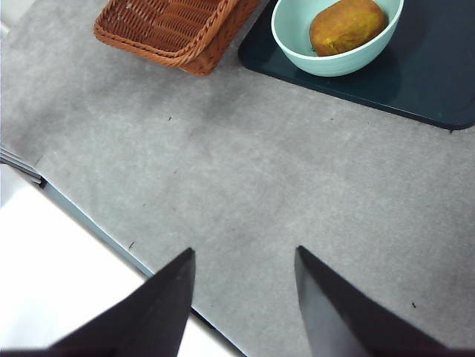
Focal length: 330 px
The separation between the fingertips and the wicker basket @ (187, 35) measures 40.5 centimetres.
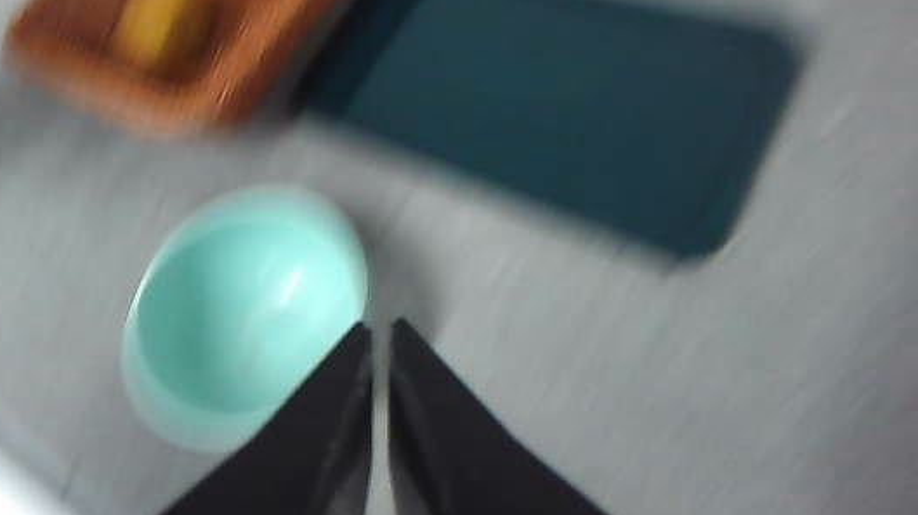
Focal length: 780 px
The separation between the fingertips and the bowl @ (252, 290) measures 31.9 centimetres.
